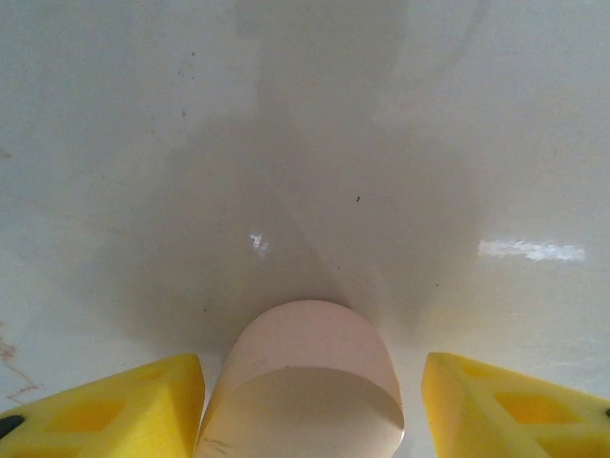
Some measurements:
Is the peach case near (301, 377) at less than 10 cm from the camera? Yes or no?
yes

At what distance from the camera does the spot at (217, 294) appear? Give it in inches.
around 3.7 in

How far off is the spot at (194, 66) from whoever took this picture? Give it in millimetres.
around 69 mm

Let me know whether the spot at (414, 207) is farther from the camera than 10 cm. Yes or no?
no

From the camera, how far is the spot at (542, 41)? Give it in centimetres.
around 6.5 cm

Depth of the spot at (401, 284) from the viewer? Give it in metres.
around 0.091 m

